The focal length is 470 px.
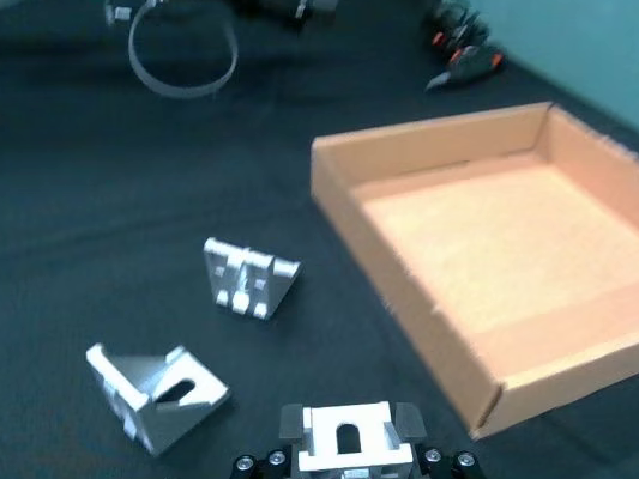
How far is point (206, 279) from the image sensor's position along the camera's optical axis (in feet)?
0.881

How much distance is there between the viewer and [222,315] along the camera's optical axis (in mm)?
250

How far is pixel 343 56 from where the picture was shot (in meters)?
0.539

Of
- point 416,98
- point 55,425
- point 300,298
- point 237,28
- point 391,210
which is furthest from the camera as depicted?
point 237,28

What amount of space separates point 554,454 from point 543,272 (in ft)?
0.385

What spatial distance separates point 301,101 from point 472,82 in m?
0.188

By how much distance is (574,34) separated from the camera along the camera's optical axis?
805 mm

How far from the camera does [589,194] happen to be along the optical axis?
0.352 metres

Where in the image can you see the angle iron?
(347, 448)

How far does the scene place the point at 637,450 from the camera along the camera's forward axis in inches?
7.98

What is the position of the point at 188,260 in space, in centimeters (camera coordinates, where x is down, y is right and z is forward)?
(1.3, -7.8, 28.0)

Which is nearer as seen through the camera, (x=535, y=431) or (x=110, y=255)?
(x=535, y=431)

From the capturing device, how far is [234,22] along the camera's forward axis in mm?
606

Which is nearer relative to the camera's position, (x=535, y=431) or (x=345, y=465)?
(x=345, y=465)

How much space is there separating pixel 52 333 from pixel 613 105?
2.768 ft

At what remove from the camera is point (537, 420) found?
21.1 centimetres

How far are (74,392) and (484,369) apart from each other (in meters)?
0.180

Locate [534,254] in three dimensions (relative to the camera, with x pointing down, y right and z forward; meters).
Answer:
(0.010, 0.135, 0.297)
